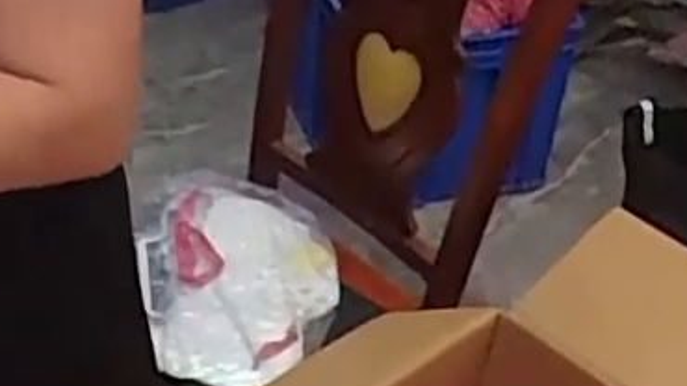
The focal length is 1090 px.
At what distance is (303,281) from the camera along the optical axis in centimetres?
126.2

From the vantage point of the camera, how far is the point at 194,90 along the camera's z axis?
2.423 metres

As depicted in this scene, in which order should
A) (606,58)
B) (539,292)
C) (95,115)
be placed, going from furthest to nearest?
(606,58) > (539,292) > (95,115)

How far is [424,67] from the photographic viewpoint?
1303 millimetres

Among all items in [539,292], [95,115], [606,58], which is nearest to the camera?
[95,115]

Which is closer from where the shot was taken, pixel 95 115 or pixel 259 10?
pixel 95 115

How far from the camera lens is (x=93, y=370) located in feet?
2.998

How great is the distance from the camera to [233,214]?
133.4cm

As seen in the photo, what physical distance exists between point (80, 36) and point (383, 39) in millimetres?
676

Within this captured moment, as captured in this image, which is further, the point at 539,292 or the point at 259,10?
the point at 259,10

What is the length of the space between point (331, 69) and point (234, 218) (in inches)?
8.51

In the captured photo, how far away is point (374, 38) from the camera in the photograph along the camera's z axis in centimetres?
127.6

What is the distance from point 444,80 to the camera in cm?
130.9

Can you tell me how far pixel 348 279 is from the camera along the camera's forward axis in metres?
1.387

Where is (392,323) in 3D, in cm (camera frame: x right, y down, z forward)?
(5.3, 13.9, 115.3)

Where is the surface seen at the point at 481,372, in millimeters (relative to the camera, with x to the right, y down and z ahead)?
(135, 174, 1054)

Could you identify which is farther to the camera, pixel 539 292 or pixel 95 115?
pixel 539 292

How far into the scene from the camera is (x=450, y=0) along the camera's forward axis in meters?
1.202

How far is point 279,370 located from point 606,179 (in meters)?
1.200

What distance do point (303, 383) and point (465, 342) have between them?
0.170 meters

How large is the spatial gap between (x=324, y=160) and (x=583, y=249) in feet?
1.542

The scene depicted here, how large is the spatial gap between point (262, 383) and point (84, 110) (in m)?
0.561

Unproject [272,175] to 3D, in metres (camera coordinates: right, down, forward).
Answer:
(-0.102, -0.025, 1.571)
